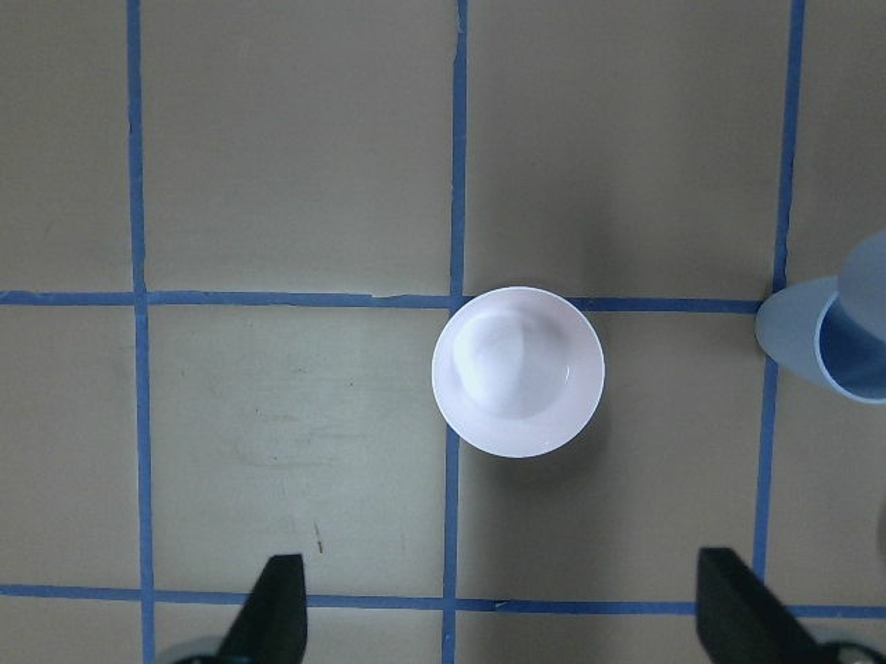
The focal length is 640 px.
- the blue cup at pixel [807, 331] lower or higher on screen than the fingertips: Higher
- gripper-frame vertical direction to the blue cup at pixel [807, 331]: Up
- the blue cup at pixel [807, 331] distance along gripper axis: 0.235m
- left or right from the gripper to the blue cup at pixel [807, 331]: Right
